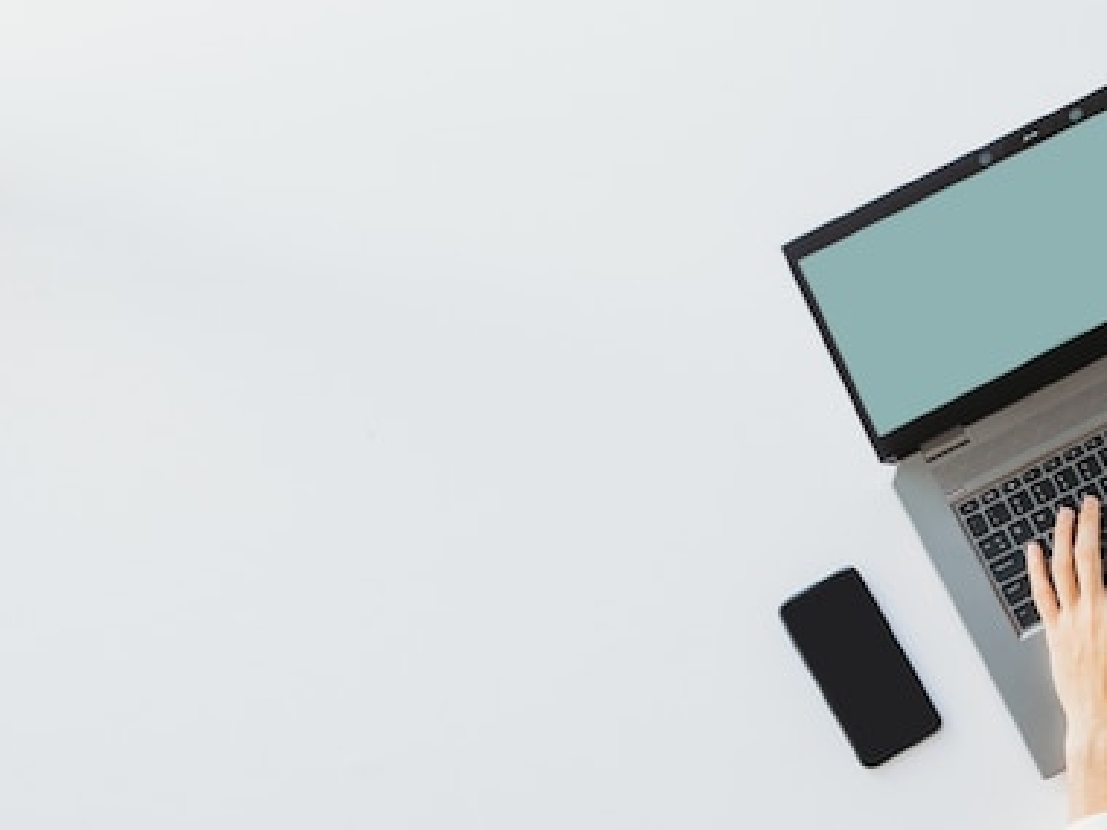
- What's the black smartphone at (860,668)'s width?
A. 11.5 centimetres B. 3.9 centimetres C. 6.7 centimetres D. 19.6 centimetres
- C
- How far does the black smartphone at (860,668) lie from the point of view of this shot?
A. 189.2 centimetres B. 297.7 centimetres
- A
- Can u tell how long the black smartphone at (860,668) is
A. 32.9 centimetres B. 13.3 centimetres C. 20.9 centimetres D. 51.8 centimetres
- B
